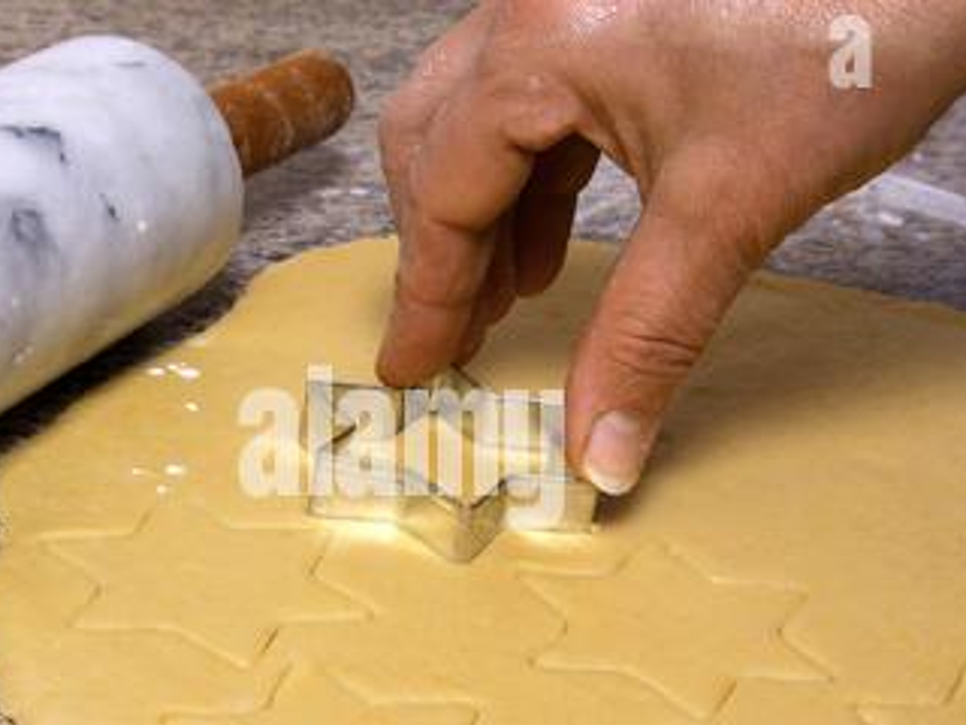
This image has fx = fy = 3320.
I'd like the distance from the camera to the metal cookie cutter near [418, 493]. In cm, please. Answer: about 80.0 cm
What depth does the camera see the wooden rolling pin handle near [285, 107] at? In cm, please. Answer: about 99.5 cm
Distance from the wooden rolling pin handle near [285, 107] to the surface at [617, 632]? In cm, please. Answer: about 28.6 cm
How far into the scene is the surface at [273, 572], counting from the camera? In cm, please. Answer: about 78.3 cm
